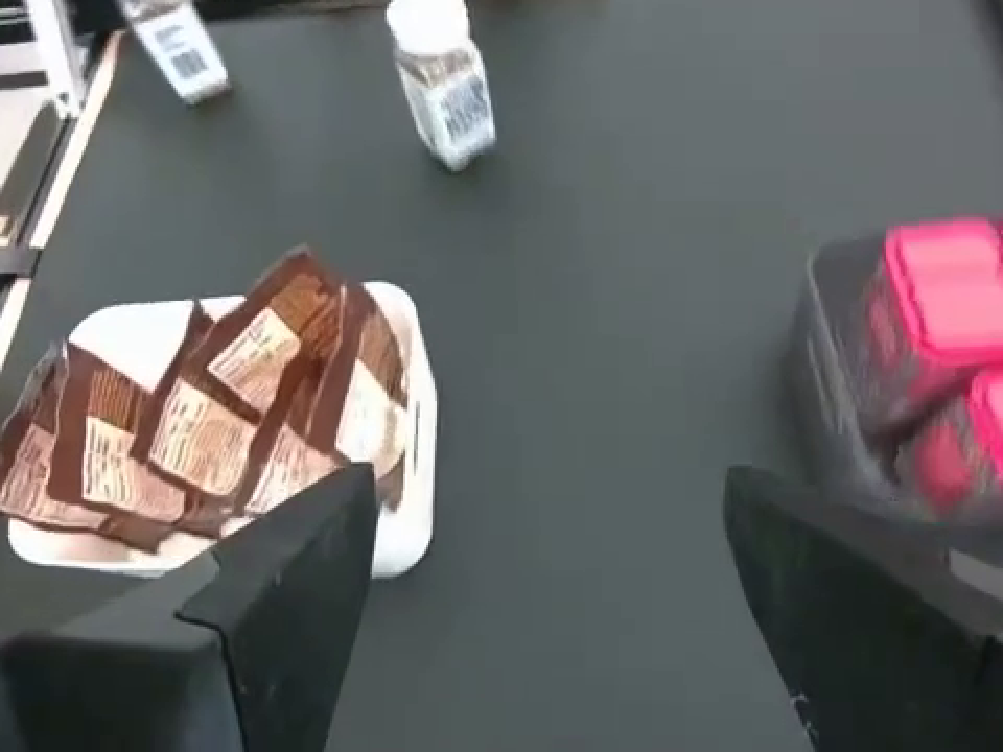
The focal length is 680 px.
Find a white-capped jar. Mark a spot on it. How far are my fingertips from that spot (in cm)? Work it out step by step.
Where the fingertips would meet: at (553, 494), depth ≈ 10.9 cm
White-capped jar: at (439, 65), depth ≈ 40.8 cm
Ahead = object depth - fingertip depth = 40.8 - 10.9 = 29.9 cm
Right of the fingertips ≈ -4.0 cm
Down from the fingertips ≈ -20.9 cm
Total distance = √(ahead² + right² + down²) = √(29.9² + (-4.0)² + (-20.9)²) = 36.7 cm
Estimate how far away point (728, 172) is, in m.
0.45
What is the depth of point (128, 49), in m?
0.61
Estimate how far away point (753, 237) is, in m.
0.42
